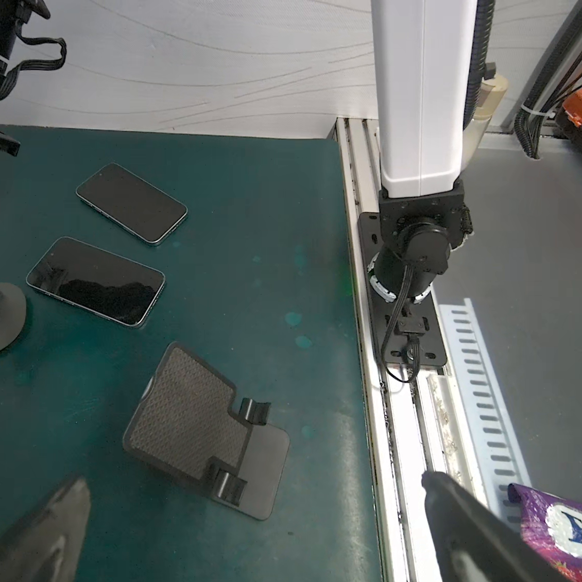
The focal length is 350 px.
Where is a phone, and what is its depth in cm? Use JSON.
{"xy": [95, 279], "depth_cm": 39.4}
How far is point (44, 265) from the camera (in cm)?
40.3
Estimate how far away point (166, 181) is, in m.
0.484
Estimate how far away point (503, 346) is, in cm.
36.5
